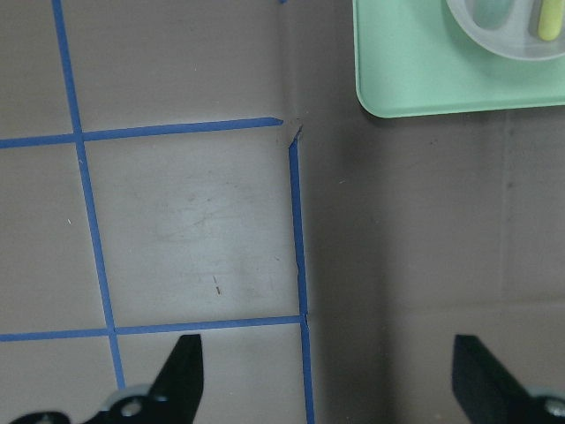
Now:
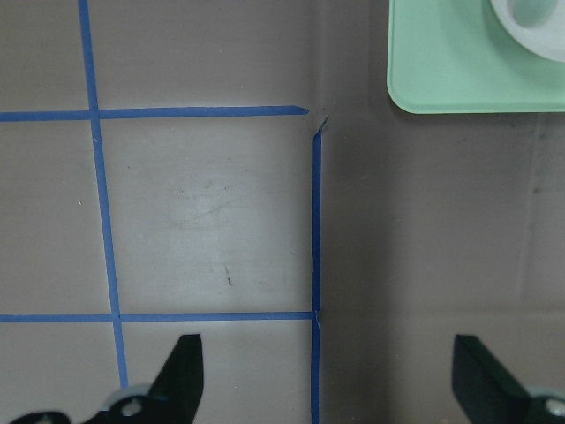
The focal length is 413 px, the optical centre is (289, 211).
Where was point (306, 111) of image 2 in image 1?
[281, 122]
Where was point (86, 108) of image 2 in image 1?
[71, 131]
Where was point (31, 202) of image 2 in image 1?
[23, 225]
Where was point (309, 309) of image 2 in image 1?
[297, 313]
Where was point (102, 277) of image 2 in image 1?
[96, 293]
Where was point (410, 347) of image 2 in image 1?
[399, 345]
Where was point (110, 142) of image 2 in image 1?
[96, 163]
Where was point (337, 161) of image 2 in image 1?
[314, 167]
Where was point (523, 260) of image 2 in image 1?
[502, 253]
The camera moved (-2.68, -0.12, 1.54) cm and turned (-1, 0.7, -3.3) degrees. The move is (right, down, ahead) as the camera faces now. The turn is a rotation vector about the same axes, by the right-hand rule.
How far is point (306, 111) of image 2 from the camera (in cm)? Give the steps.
Same point in image 1: (281, 122)
Lens distortion: small
Without the rotation = (281, 122) rotated by (1, -0.7, 3.3) degrees = (281, 114)
Parallax in x = 281 − 306 = -25 px
Pixels from centre = 281 − 289 = -8 px
Depth = (focal length × move right − pixels from centre × move ahead) ÷ parallax = (413 × (-2.68) − (-8) × 1.54) ÷ (-25) = (-1106.84 − (-12.32)) ÷ (-25) = -1094.52 ÷ (-25) = 43.8 cm
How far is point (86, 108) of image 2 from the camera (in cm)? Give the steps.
Same point in image 1: (71, 131)
Lens distortion: small
Without the rotation = (71, 131) rotated by (1, -0.7, 3.3) degrees = (69, 110)
Parallax in x = 69 − 86 = -17 px
Pixels from centre = 69 − 289 = -220 px
Depth = (focal length × move right − pixels from centre × move ahead) ÷ parallax = (413 × (-2.68) − (-220) × 1.54) ÷ (-17) = (-1106.84 − (-338.8)) ÷ (-17) = -768.04 ÷ (-17) = 45.2 cm
